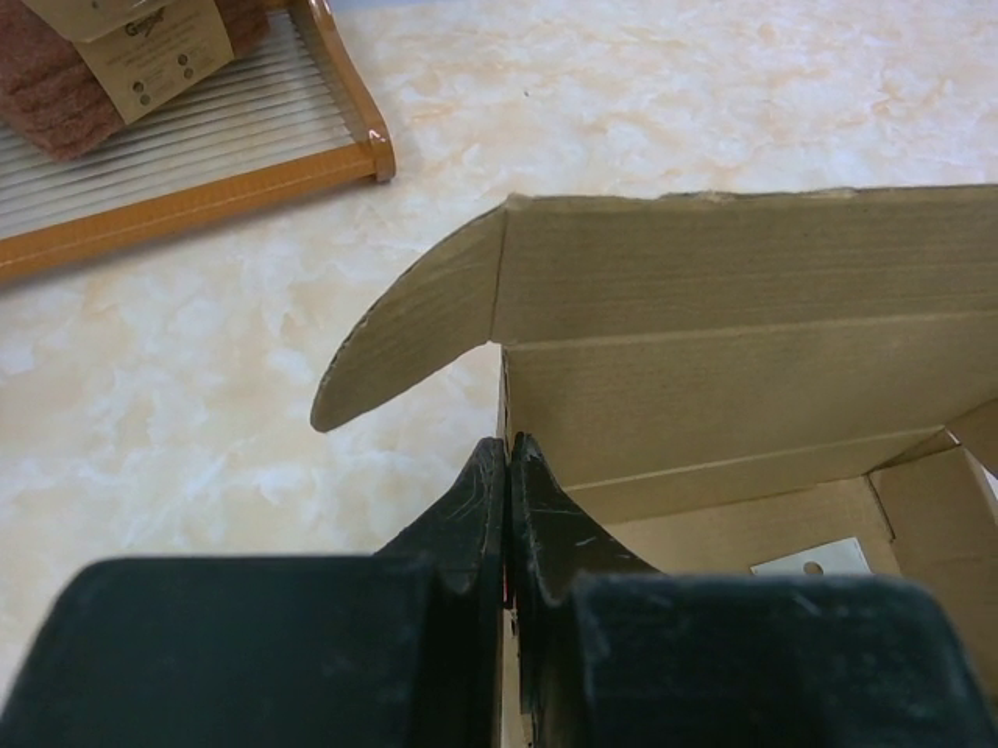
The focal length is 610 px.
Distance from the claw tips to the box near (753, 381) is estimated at 6.9 centimeters.
